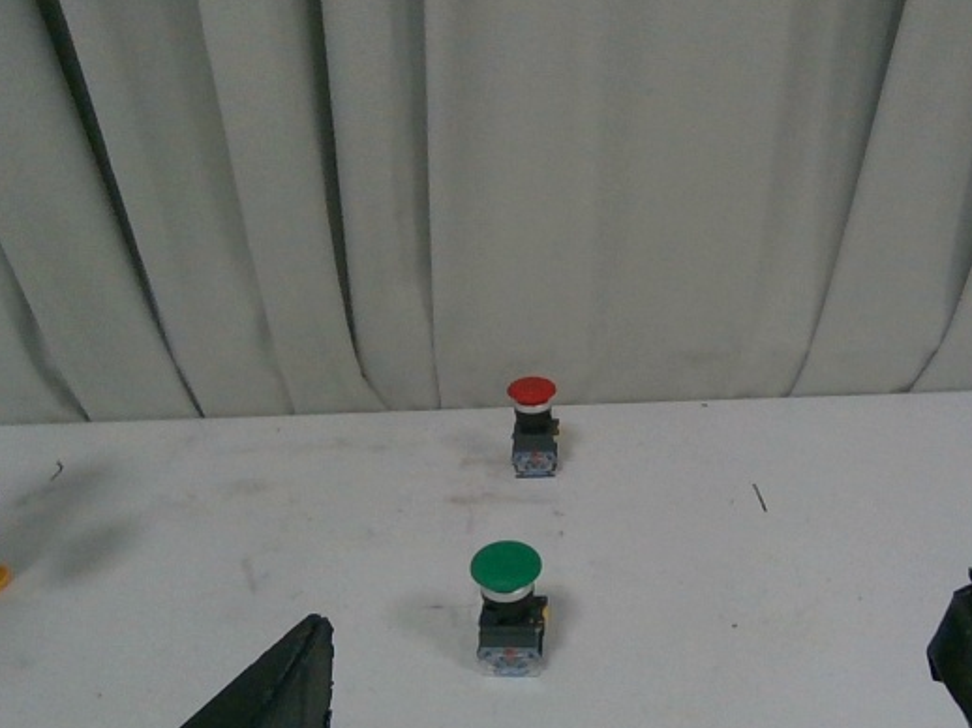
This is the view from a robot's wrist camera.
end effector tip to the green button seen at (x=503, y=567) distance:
304 millimetres
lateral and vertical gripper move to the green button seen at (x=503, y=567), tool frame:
33 millimetres left, 185 millimetres down
